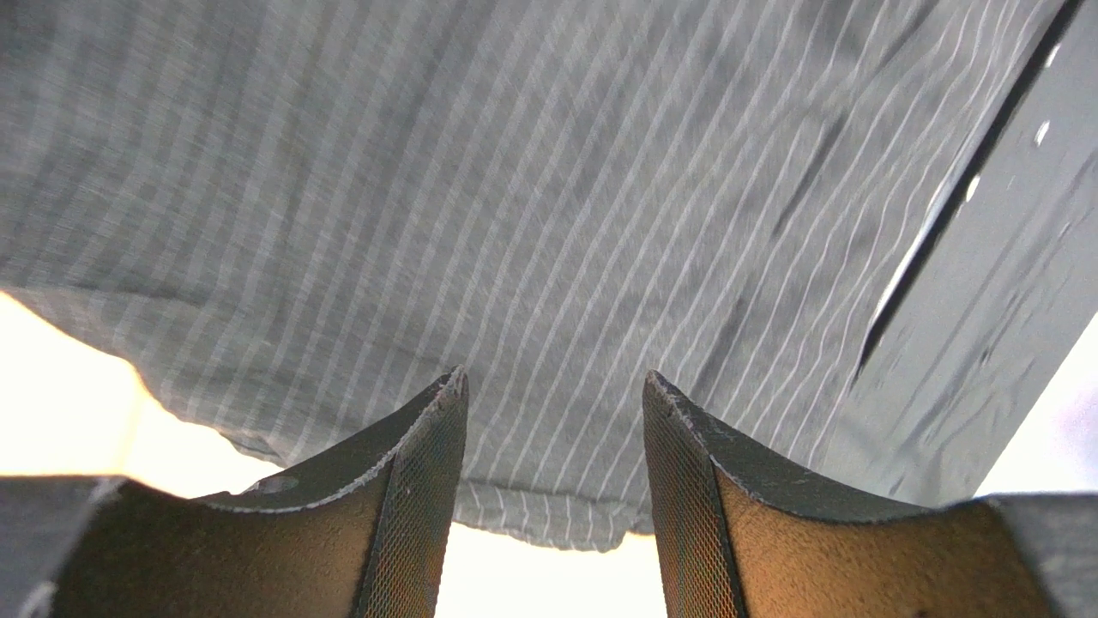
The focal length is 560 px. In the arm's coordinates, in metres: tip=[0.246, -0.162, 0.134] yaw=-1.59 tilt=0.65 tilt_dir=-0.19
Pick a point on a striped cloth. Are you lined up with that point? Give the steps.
Striped cloth: at (515, 232)
Going straight down, the gripper lands at: (523, 294)
Offset right in the picture: about -0.004 m
Offset up in the picture: about 0.030 m
Picture right, in the arm's axes = (cos(yaw), sin(yaw)) = (cos(-1.59), sin(-1.59)) = (-0.019, -1.000)
Picture up, in the arm's axes = (-sin(yaw), cos(yaw)) = (1.000, -0.019)
Move = offset right * picture right + offset up * picture up = -0.004 * (-0.019, -1.000) + 0.030 * (1.000, -0.019) = (0.030, 0.003) m
Target = tip + move = (0.246, -0.162) + (0.030, 0.003) = (0.276, -0.159) m
Distance to move = sqrt(0.030^2 + 0.003^2) = 0.030 m
Lined up (within 0.02 m)? 0.030 >= 0.02, so no
